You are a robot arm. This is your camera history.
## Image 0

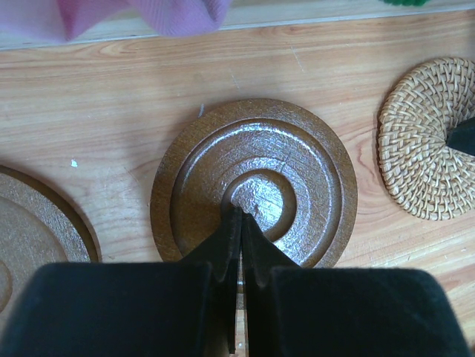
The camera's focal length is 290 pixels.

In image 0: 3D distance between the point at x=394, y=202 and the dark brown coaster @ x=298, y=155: 7.9 cm
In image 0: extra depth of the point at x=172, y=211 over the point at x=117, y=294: 10.8 cm
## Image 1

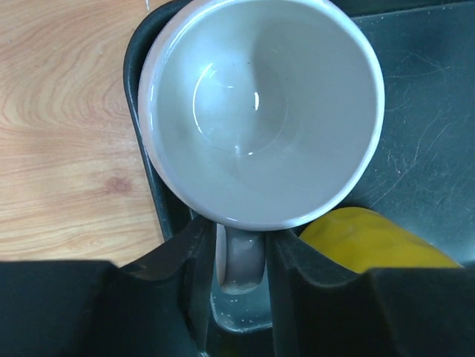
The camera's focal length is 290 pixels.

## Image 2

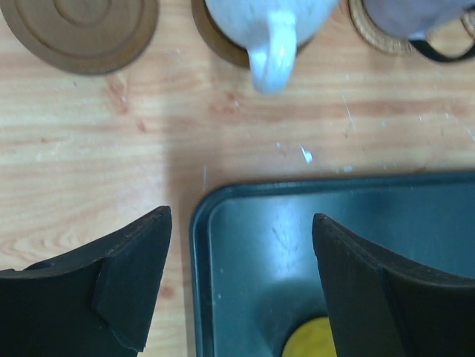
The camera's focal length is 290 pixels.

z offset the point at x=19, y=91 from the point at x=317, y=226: 8.4 cm
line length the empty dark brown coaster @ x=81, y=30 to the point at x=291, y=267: 26.0 cm
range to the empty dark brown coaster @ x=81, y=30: 21.6 cm
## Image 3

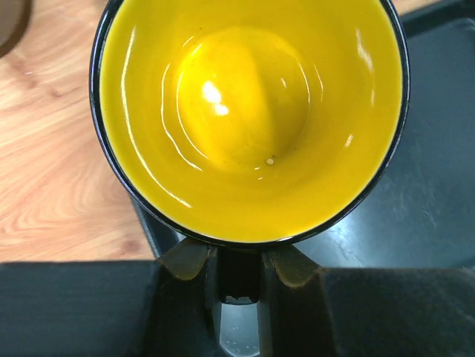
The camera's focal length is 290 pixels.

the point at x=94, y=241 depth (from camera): 24.5 cm
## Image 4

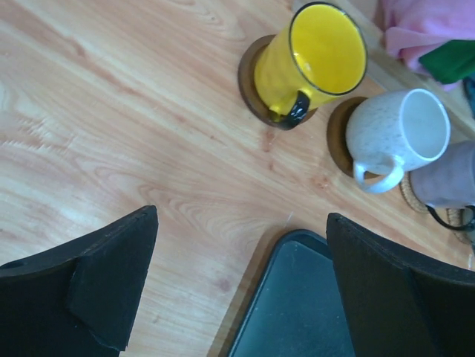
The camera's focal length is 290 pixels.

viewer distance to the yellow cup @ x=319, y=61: 32.9 cm
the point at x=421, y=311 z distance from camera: 7.0 cm
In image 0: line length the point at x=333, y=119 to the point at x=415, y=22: 7.5 cm
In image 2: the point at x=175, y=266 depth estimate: 25.0 cm
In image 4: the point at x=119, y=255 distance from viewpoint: 10.5 cm
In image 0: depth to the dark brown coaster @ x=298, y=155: 14.8 cm
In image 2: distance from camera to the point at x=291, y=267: 26.7 cm
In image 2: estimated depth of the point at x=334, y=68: 25.9 cm
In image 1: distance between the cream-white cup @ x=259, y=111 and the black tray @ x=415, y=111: 12.5 cm
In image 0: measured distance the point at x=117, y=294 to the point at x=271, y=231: 12.5 cm
